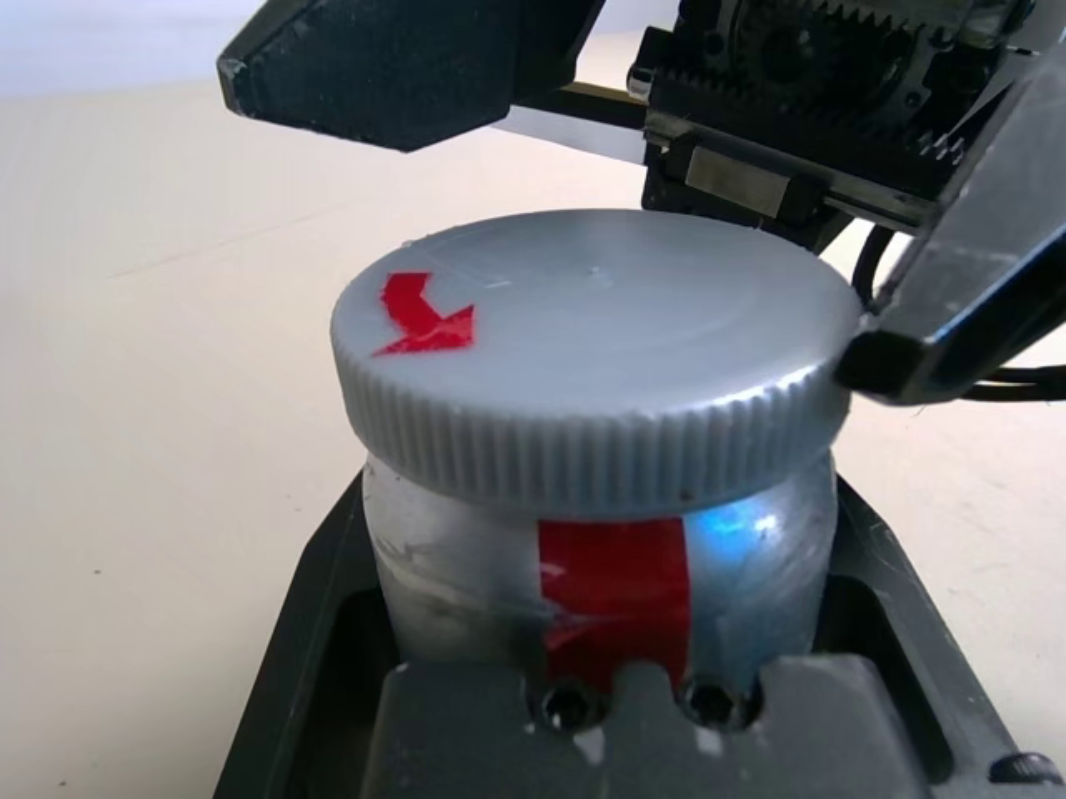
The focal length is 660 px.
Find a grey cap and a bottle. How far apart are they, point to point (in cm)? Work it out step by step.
Grey cap: pixel (593, 375), depth ≈ 6.3 cm
Bottle: pixel (600, 560), depth ≈ 6.6 cm
Difference in the image plane ≈ 1.9 cm
Depth difference = 6.6 - 6.3 = 0.3 cm
Total distance = √(difference in the image plane² + depth difference²) = √(1.9² + 0.3²) = 1.9 cm
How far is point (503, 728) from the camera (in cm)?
5.8
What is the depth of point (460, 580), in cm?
7.1
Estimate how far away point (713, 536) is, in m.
0.067
